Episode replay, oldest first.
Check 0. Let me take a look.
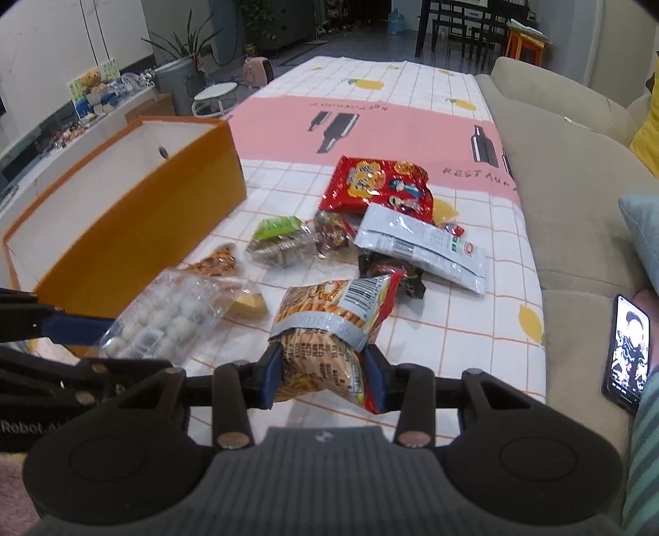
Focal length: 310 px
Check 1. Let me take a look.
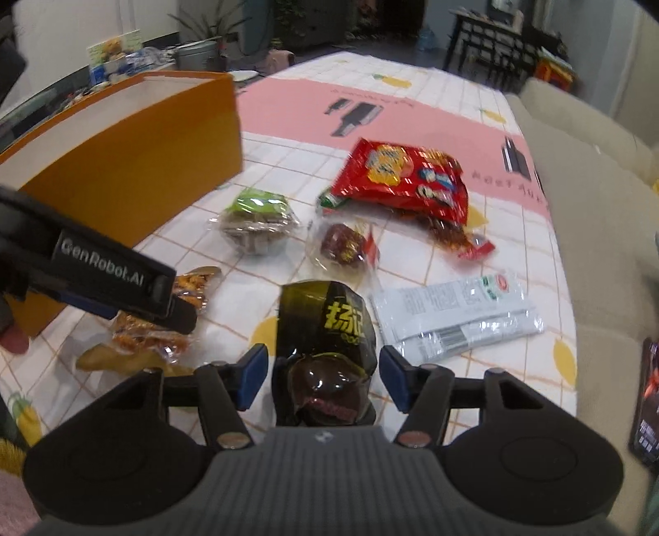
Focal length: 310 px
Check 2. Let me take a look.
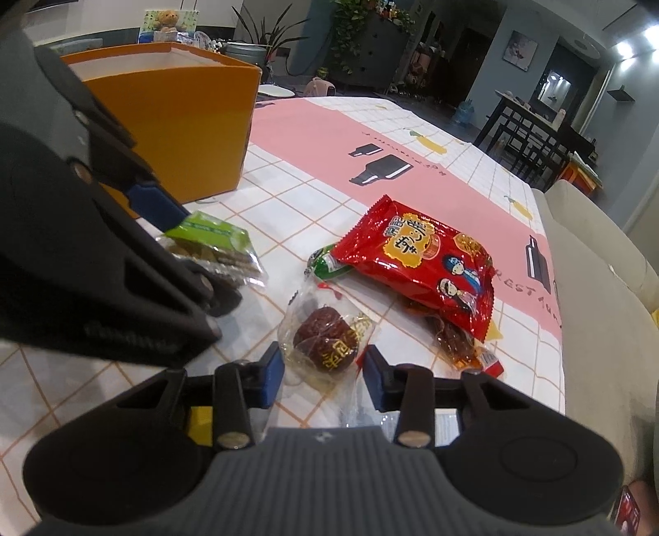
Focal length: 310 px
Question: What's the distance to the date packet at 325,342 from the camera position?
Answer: 0.132 meters

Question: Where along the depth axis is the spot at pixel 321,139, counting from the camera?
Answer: 0.428 meters

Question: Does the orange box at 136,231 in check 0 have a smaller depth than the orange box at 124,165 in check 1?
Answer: Nope

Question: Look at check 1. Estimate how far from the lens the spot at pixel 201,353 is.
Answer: 0.193 meters

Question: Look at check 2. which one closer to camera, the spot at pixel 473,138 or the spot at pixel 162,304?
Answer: The spot at pixel 162,304

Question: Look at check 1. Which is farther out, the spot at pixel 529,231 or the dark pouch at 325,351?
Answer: The spot at pixel 529,231

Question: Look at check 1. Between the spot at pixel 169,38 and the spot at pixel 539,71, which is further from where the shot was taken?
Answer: The spot at pixel 539,71

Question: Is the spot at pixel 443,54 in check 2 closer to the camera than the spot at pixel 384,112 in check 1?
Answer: Nope

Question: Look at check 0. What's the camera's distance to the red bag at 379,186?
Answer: 0.336 meters

